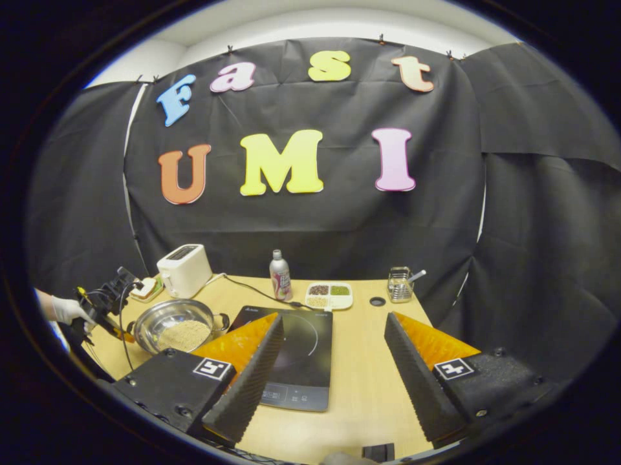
Prompt: From the camera, how far is the surface at (207, 202)? (Unit: millimeters) A rough figure will do.
Response: around 757 mm

Prompt: Report the depth value at the surface at (339, 234). (Unit: millimeters) A rough figure will do.
Response: around 730 mm

Prompt: how far between the surface at (207, 202) and the surface at (385, 203)
(Unit: millimeters) A rough figure will do.
Response: around 689 mm

